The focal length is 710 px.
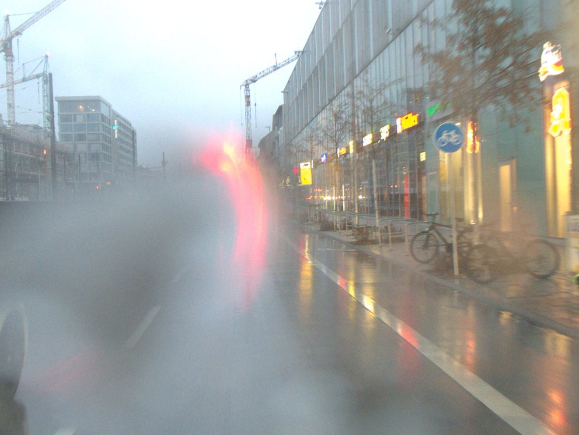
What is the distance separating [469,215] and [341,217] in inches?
829

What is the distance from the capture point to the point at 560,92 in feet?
29.0

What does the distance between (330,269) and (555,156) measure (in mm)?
33295

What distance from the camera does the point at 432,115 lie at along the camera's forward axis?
14.0 m

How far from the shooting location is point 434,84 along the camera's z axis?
1392cm

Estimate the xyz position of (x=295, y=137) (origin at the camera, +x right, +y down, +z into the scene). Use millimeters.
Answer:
(346, -4575, 42406)

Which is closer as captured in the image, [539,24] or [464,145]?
[539,24]

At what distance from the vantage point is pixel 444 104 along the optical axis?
1396 cm

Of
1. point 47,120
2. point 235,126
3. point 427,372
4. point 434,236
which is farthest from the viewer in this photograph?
point 47,120

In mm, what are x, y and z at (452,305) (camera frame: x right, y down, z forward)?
(3195, 1645, 13958)

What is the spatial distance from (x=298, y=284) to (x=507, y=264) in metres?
28.9

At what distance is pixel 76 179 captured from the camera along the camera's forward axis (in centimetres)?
5309

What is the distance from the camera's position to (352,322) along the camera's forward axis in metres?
42.2

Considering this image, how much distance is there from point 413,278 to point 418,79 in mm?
3760

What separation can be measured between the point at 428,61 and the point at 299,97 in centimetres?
2863

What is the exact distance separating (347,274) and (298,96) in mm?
10578

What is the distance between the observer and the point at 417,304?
46.0 feet

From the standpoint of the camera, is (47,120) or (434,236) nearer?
(434,236)

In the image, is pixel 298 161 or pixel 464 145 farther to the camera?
pixel 298 161

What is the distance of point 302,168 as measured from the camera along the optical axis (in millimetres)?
42536

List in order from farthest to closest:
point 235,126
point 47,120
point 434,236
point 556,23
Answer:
point 47,120
point 235,126
point 434,236
point 556,23

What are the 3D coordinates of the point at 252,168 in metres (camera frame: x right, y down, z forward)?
(-2.20, -2.80, 42.49)

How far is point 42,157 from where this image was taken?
4345 cm
